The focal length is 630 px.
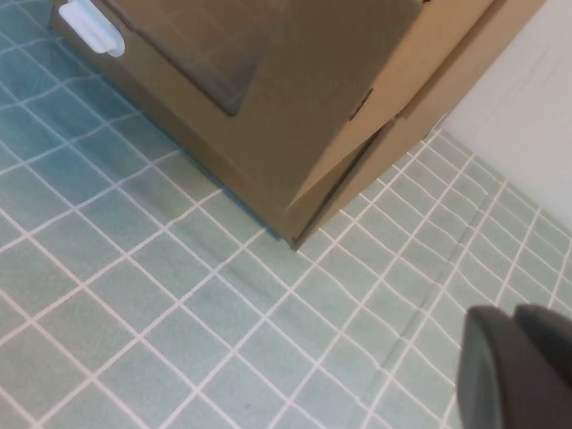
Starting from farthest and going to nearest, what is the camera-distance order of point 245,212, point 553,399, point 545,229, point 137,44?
point 545,229 → point 245,212 → point 137,44 → point 553,399

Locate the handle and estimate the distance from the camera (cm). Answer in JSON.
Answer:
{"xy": [90, 25], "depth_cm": 30.0}

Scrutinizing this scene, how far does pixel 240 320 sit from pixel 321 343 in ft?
0.203

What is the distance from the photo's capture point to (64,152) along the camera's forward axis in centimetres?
44.8

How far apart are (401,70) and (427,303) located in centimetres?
29.3

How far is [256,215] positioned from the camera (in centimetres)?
49.7

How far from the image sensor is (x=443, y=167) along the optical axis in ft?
2.239

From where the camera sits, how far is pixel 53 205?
0.413 meters

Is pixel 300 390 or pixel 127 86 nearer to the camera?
pixel 300 390

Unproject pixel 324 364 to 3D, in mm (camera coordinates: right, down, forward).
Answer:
(26, 103, 429)

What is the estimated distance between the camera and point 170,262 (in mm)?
426

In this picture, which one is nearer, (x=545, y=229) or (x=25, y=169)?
(x=25, y=169)

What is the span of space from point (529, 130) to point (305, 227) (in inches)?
12.99

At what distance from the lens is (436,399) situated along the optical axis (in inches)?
17.93

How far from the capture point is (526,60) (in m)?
0.647

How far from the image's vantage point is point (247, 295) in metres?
0.439

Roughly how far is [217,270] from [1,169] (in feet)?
0.517

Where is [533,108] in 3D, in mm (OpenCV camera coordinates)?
(255, -109, 665)
